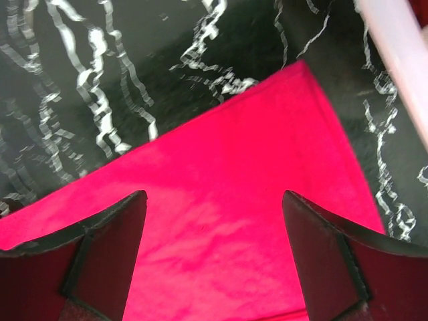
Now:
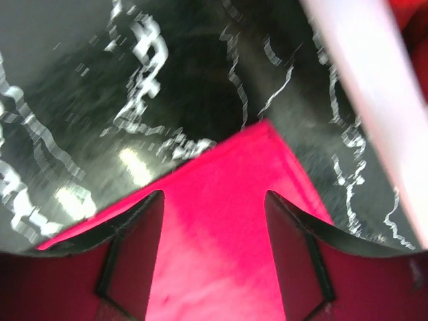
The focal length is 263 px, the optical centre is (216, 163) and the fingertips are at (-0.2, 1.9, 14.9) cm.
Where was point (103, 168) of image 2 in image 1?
[167, 98]
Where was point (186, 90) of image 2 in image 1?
[238, 34]
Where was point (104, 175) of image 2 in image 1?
[167, 104]
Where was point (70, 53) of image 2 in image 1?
[157, 3]
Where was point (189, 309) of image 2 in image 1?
[221, 241]
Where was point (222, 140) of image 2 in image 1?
[263, 79]
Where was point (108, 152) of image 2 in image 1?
[173, 85]
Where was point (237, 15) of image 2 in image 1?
out of view
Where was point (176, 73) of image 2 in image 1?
[231, 20]
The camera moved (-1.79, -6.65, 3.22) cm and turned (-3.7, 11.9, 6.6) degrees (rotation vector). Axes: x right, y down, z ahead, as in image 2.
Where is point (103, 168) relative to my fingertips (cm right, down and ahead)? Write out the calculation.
In image 1: (167, 98)
Lens distortion: small
With the camera's turn undone = (167, 98) rotated by (3.7, -11.9, -6.6) degrees = (97, 85)
Disparity in y = 85 - 168 = -83 px
Pixels from centre = 85 - 163 = -78 px
Depth = (focal length * move down - pixels from centre * move ahead) / disparity = (263 * (-6.65) - (-78) * 3.22) / (-83) = (-1748.95 - (-251.16)) / (-83) = -1497.79 / (-83) = 18.0 cm
Right of the camera = (x - centre x) * depth / focal length = (103 - 216) * 18.0 / 263 = -7.7 cm
Down from the camera = (y - centre y) * depth / focal length = (168 - 163) * 18.0 / 263 = 0.3 cm
From the fingertips = (right, down, depth) - fingertips = (-7.7, 0.3, 18.0) - (-0.2, 1.9, 14.9) = (-7.5, -1.6, 3.1) cm
Is that point where the fingertips would close? no
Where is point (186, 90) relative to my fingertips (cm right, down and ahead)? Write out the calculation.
In image 1: (238, 34)
Lens distortion: small
With the camera's turn undone = (238, 34) rotated by (3.7, -11.9, -6.6) degrees = (166, 12)
Disparity in y = 12 - 90 = -78 px
Pixels from centre = 12 - 163 = -151 px
Depth = (focal length * move down - pixels from centre * move ahead) / disparity = (263 * (-6.65) - (-151) * 3.22) / (-78) = (-1748.95 - (-486.22)) / (-78) = -1262.73 / (-78) = 16.2 cm
Right of the camera = (x - centre x) * depth / focal length = (186 - 216) * 16.2 / 263 = -1.8 cm
Down from the camera = (y - centre y) * depth / focal length = (90 - 163) * 16.2 / 263 = -4.5 cm
From the fingertips = (right, down, depth) - fingertips = (-1.8, -4.5, 16.2) - (-0.2, 1.9, 14.9) = (-1.6, -6.4, 1.3) cm
Is that point where the fingertips would close? no
